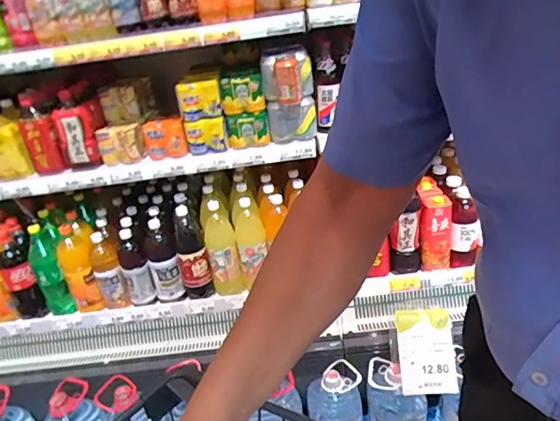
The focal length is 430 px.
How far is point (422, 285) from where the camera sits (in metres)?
1.198

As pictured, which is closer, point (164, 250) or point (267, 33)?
point (267, 33)

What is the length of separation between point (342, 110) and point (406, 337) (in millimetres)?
843

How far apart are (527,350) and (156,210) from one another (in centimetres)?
109.2

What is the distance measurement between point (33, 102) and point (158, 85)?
0.345 meters

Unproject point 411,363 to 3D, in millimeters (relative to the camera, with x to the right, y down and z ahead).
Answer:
(317, 370, 1040)

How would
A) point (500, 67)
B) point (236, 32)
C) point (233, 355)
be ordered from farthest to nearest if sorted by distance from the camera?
1. point (236, 32)
2. point (233, 355)
3. point (500, 67)

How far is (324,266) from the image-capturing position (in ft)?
1.226

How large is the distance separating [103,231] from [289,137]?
1.942 feet

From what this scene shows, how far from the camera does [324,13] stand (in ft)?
3.208

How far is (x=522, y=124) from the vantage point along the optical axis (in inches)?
10.18

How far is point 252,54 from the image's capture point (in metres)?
1.234

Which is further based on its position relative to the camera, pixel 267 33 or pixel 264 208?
pixel 264 208

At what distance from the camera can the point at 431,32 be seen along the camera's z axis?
29.6cm

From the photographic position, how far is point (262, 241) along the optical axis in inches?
46.31

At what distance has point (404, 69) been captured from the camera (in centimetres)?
31.5

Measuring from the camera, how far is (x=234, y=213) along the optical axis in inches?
46.13

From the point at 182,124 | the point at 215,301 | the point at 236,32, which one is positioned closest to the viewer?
the point at 236,32

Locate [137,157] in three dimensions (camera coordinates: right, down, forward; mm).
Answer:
(-380, -140, 1147)

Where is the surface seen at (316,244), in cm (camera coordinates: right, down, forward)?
(3.1, 2.9, 37.3)

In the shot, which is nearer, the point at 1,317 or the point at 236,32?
the point at 236,32

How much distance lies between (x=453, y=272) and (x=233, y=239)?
2.054 ft

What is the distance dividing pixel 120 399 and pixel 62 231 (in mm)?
462
